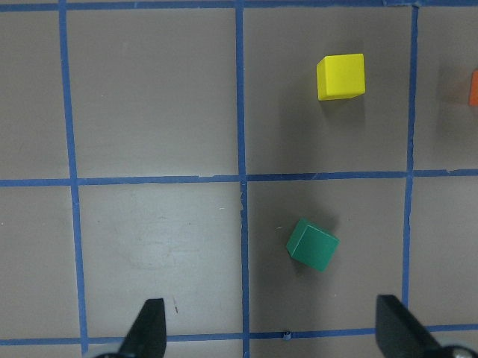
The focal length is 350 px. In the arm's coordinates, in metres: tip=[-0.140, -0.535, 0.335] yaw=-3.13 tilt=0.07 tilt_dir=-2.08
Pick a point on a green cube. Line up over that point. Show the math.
Green cube: pixel (311, 245)
Where the gripper would land: (243, 207)
Error right in the picture ≈ 0.086 m
Error up in the picture ≈ -0.046 m
Picture right, in the arm's axes = (cos(yaw), sin(yaw)) = (cos(-3.13), sin(-3.13)) = (-1.000, -0.012)
Picture up, in the arm's axes = (-sin(yaw), cos(yaw)) = (0.012, -1.000)
Move = error right · picture right + error up · picture up = 0.086 · (-1.000, -0.012) + (-0.046) · (0.012, -1.000) = (-0.087, 0.045) m
Target = tip + move = (-0.140, -0.535) + (-0.087, 0.045) = (-0.227, -0.490) m
Distance to move = √((-0.087)² + 0.045²) = 0.098 m
Lined up to begin with (within 0.02 m)? 0.098 ≥ 0.02, so no
